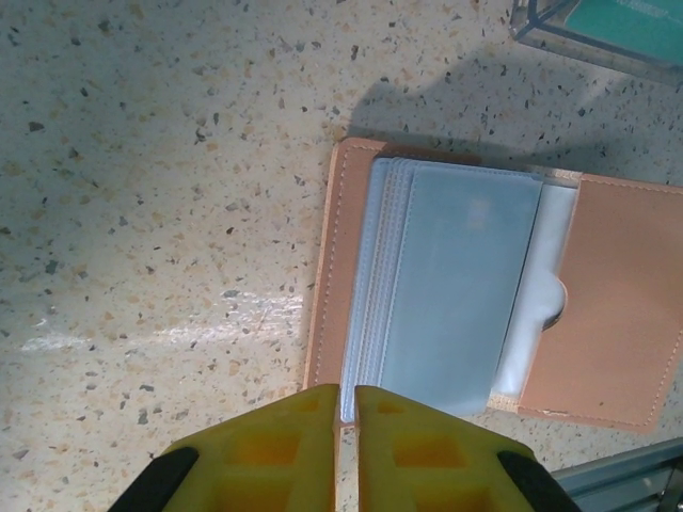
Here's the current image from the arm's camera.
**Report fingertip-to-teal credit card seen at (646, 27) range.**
Distance from the claw tips to the teal credit card seen at (646, 27) is estimated at 17.2 centimetres.

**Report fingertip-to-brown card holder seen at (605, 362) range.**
Distance from the claw tips to the brown card holder seen at (605, 362) is estimated at 13.4 centimetres.

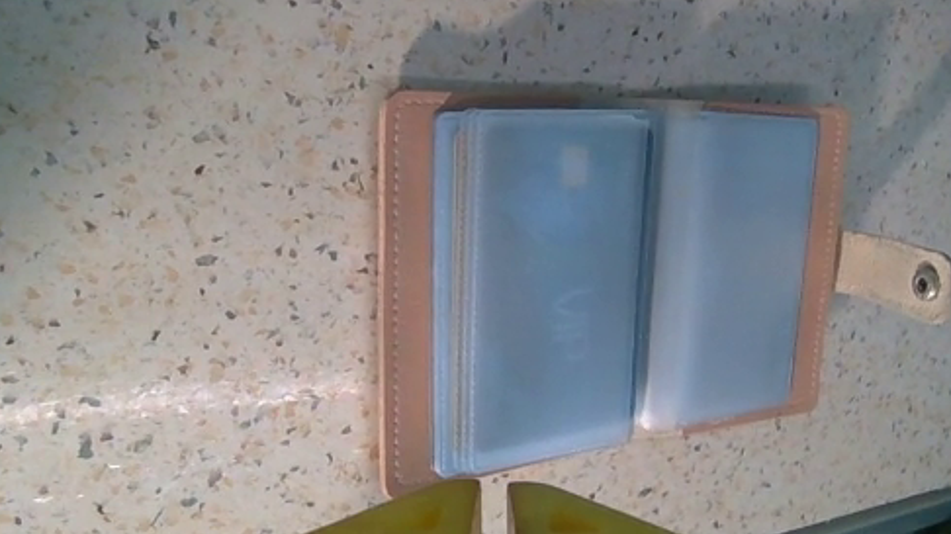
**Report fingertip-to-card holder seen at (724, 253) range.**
Distance from the claw tips to the card holder seen at (724, 253) is estimated at 16.2 centimetres.

